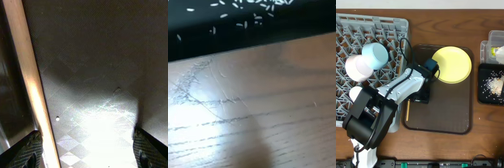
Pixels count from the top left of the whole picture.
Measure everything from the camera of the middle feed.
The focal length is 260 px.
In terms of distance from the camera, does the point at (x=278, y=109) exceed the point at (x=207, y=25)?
yep
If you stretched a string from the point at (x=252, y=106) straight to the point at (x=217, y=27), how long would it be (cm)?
roughly 9.1 cm
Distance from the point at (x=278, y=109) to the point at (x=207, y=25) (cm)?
Around 11.4 cm.
